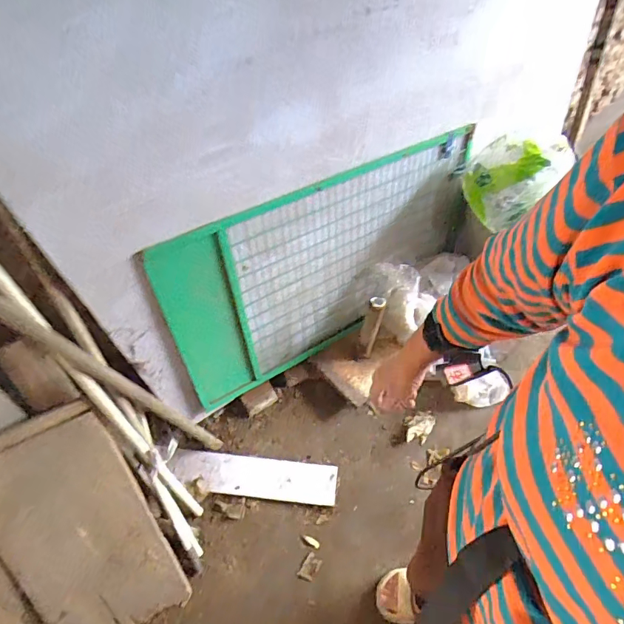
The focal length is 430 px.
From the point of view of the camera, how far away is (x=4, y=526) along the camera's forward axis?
0.965 m

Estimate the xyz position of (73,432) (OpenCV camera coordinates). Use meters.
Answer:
(-0.540, 0.272, 0.974)

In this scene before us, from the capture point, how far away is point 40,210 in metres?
0.788

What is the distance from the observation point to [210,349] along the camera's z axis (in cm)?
121.8

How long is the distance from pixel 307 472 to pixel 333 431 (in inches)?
6.26

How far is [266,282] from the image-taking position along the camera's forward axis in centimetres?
119.9

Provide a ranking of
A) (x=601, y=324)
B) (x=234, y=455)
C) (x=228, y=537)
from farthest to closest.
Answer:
1. (x=234, y=455)
2. (x=228, y=537)
3. (x=601, y=324)

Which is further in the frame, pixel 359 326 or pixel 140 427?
pixel 359 326

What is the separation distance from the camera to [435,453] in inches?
51.90

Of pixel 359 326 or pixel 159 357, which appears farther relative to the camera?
pixel 359 326

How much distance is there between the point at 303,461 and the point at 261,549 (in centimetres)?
26.2

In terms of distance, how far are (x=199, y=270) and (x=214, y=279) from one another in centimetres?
5.4

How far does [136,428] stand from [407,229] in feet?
3.248

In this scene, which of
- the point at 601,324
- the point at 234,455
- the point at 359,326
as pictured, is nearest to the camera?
the point at 601,324

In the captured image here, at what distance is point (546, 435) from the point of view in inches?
10.20

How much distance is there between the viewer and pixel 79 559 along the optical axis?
103.6 centimetres

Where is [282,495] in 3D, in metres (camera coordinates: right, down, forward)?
(-0.087, 0.533, 1.247)

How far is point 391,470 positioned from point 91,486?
2.772 ft

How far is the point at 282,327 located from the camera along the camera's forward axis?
1.333m

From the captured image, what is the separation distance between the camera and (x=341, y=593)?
44.53 inches

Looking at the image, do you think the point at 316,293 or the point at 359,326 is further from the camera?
the point at 359,326

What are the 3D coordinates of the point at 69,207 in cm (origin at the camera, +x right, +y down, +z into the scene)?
(-45.8, -19.7, 81.0)

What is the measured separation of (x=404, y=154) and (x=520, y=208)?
368 millimetres
